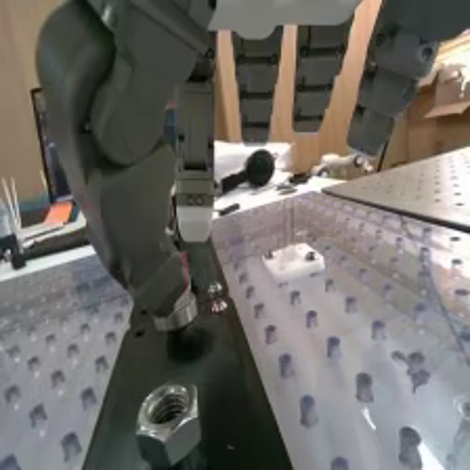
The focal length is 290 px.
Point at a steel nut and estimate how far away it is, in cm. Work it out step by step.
Location: (168, 429)
Edge pixels: (137, 425), (198, 425)
Size in the image = 198 - 137 = 61 px
Real size ≈ 1.8 cm
Depth = focal length · real size / size in the image = 290 · 1.8 / 61 = 8.6 cm
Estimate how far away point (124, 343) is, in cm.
16.4
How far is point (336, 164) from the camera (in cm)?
253.4
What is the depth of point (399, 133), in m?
2.923
